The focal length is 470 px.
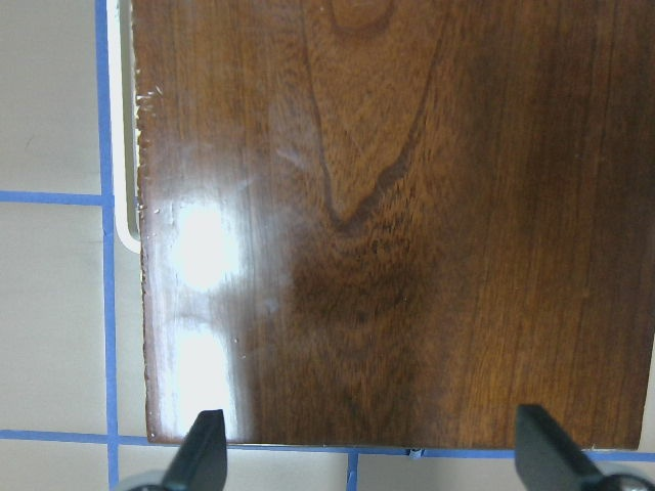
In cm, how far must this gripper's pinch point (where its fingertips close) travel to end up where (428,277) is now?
8.9

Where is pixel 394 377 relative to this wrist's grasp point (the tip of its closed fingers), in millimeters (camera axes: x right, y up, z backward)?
(20, -8, -77)

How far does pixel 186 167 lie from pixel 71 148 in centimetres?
27.2

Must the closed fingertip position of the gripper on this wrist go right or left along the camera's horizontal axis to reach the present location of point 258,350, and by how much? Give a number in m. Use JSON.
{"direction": "left", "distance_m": 0.048}

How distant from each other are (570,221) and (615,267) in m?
0.032

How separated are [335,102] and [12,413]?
459mm

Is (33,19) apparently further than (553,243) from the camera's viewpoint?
Yes

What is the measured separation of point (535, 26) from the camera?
8.36 inches

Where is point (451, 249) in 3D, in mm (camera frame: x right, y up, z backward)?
(58, -1, -227)

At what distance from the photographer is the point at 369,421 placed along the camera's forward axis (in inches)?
9.48

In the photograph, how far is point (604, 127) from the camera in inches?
8.59

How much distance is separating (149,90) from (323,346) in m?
0.146

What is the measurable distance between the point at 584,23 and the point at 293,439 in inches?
9.50

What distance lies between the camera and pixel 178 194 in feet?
0.738

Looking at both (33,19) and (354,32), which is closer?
(354,32)

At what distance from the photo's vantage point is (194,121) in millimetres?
220

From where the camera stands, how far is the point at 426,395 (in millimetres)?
238

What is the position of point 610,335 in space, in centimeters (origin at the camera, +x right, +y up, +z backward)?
(13.7, -4.3, -23.2)

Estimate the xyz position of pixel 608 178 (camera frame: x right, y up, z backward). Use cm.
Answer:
(13.0, 3.2, -22.2)

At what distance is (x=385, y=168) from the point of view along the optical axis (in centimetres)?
22.2

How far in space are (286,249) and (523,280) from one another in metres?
0.116

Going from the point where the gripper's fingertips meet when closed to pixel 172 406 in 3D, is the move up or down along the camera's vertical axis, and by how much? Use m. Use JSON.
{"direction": "down", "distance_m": 0.023}

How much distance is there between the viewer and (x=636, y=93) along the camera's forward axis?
0.216 m

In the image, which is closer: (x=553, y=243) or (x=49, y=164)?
(x=553, y=243)

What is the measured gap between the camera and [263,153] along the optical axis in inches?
8.74
